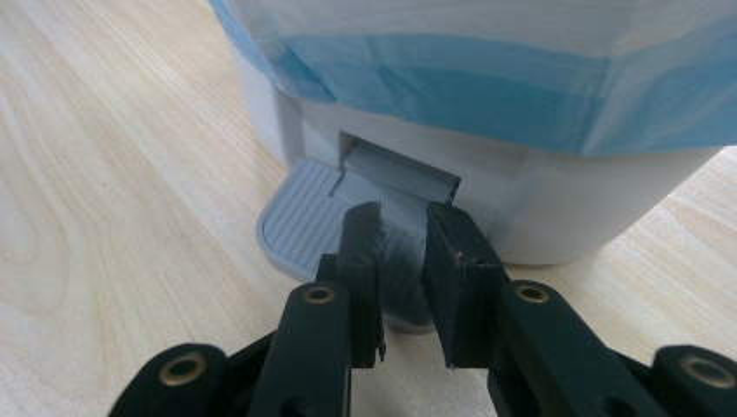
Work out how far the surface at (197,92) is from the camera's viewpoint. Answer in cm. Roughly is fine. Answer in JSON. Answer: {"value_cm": 18}
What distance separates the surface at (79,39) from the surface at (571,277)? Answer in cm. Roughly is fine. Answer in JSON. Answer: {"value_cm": 26}
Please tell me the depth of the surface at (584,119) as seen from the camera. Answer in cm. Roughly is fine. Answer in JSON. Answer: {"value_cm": 7}
